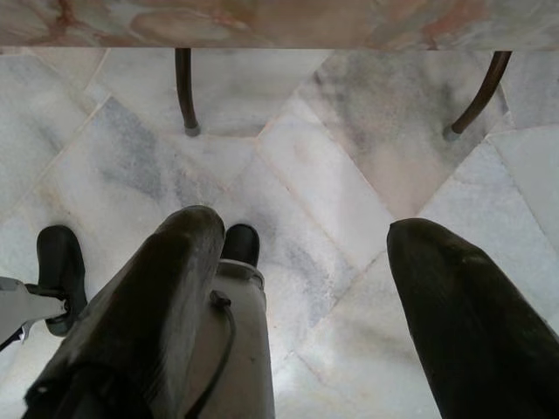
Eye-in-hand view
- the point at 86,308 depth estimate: 6 centimeters
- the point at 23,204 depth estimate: 64 centimeters
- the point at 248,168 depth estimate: 64 centimeters
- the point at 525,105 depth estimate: 66 centimeters
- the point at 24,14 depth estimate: 31 centimeters
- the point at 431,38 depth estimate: 38 centimeters
